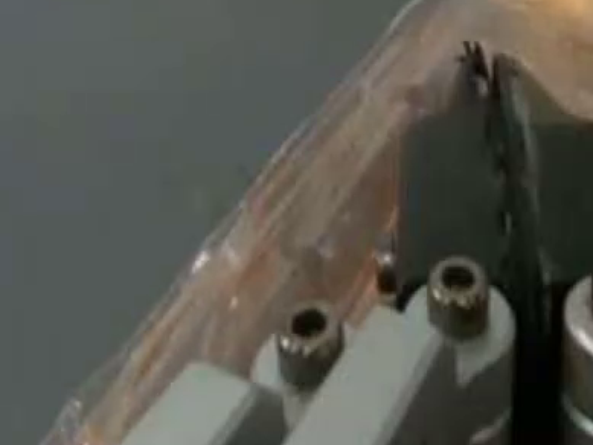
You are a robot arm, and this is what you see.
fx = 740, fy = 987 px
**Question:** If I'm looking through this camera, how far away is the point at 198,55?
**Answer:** 8.5 inches

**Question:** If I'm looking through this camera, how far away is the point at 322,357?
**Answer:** 3.5 inches

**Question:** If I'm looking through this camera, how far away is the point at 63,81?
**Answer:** 8.6 inches

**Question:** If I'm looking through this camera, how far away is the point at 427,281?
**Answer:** 3.9 inches

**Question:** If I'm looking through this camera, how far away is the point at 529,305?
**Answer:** 3.8 inches

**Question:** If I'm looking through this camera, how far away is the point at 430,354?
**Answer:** 3.2 inches

